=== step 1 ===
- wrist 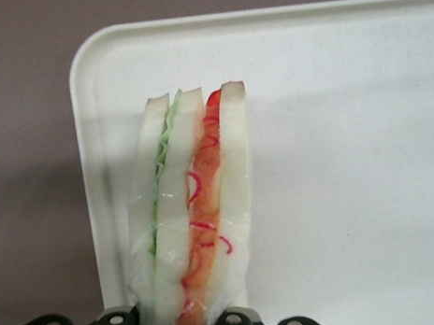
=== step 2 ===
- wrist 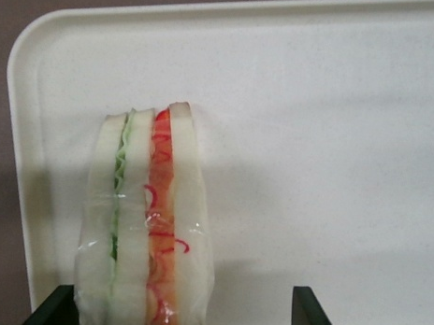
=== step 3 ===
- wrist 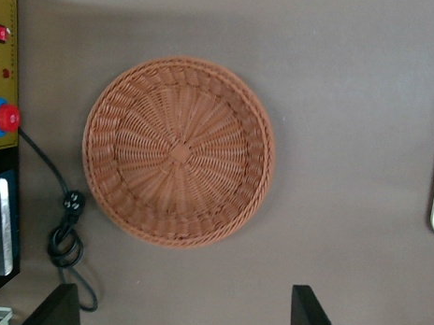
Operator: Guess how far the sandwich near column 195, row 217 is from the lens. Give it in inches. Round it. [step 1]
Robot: 5
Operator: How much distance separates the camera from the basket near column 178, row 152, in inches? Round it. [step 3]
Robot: 23
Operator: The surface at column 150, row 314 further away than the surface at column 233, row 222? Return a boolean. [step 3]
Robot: True
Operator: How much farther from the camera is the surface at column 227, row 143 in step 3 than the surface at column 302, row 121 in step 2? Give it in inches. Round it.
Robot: 15
